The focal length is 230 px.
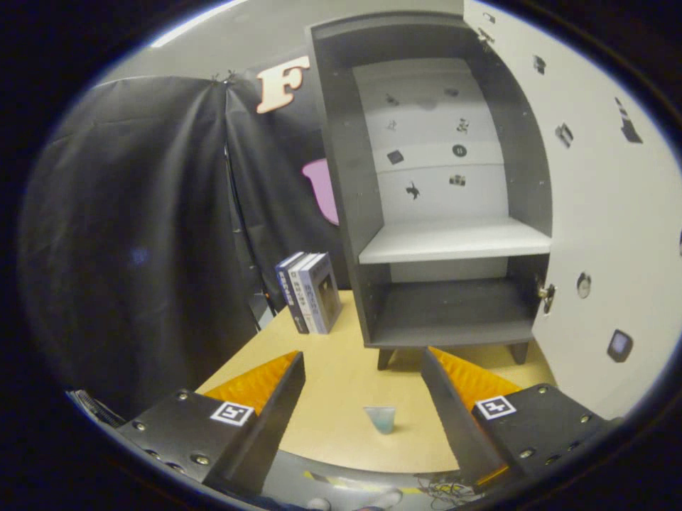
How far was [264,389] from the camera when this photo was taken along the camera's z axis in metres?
0.093

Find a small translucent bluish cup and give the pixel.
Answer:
[380, 419]

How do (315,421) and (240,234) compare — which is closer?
(315,421)

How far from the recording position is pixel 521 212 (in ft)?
1.297

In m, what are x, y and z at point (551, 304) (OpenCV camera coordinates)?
(0.314, 0.081, 0.235)

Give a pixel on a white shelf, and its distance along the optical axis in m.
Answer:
[453,241], 0.356 m

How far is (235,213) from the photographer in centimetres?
90.2

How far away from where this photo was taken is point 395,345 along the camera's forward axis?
367 mm

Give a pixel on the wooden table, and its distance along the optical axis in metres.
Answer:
(336, 376), 0.424 metres

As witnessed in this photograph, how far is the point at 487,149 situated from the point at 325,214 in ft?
1.842

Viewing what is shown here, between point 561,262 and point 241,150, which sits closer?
point 561,262

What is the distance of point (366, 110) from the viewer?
0.510 meters

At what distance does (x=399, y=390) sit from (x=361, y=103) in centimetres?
77.7

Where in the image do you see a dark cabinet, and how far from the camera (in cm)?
(432, 199), 54.8 cm

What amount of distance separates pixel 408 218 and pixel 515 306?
367 millimetres

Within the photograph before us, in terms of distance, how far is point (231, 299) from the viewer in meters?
0.897

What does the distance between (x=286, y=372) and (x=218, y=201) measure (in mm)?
929

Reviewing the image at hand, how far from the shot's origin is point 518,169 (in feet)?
1.182

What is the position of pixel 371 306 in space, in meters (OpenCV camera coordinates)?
(0.053, 0.106, 0.406)

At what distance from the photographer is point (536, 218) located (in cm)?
31.5

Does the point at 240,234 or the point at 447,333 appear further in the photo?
the point at 240,234
